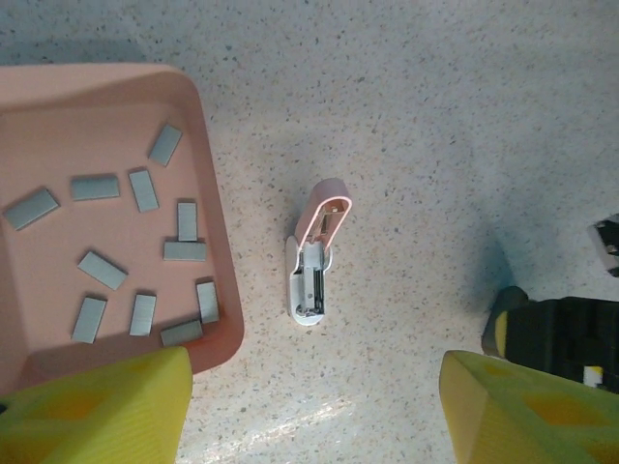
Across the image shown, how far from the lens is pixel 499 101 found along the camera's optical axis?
0.363 m

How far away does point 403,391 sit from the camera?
309 millimetres

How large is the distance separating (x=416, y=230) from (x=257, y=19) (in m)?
0.210

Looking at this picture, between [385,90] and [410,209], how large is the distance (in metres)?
0.103

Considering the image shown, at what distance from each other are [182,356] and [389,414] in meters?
0.263

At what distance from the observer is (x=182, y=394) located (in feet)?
0.291

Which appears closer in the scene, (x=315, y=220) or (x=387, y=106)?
(x=315, y=220)

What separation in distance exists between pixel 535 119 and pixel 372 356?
28.9 cm

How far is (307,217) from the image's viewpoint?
243mm

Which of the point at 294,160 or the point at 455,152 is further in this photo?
the point at 455,152

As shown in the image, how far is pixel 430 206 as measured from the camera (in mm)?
328

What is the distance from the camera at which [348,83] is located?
307 mm

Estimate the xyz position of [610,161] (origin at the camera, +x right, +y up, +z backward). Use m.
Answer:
(0.336, 0.078, -0.415)

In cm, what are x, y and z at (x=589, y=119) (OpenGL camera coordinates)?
(30.6, 12.2, -40.7)

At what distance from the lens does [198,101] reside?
0.223 m

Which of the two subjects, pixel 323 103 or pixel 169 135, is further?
pixel 323 103

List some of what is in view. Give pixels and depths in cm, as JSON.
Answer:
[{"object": "salmon-pink tray", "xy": [77, 105], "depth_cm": 23.4}, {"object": "staples", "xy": [102, 270], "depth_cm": 23.3}, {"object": "stapler", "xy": [309, 280], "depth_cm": 26.7}, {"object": "desk", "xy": [435, 146], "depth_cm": 33.4}]

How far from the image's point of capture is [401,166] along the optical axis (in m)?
0.320
